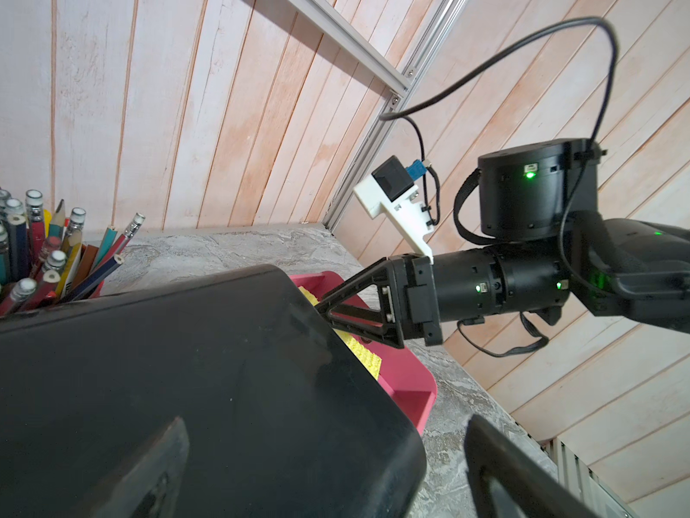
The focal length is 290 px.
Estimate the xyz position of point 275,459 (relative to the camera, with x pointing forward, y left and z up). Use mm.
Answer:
(129, 32, -86)

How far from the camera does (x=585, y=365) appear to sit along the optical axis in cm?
60.9

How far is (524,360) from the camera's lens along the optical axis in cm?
66.3

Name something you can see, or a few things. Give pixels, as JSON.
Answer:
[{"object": "yellow sponge", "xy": [360, 355]}]

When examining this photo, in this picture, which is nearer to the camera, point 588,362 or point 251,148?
point 251,148

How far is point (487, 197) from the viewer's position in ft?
0.744

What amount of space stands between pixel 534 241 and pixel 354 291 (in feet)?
0.456

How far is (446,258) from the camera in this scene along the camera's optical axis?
236 mm

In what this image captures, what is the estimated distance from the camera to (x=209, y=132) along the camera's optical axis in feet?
1.460

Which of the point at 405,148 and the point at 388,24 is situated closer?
the point at 388,24

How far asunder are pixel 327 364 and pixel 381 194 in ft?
0.405

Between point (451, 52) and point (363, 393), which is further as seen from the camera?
point (451, 52)

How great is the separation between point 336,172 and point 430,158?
22.9cm

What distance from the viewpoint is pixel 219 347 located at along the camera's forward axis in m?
0.154

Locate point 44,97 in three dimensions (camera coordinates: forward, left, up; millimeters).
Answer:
(288, 321, 162)

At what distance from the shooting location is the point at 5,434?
85mm

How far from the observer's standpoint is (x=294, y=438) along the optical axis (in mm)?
141

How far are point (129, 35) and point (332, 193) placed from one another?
53.0cm
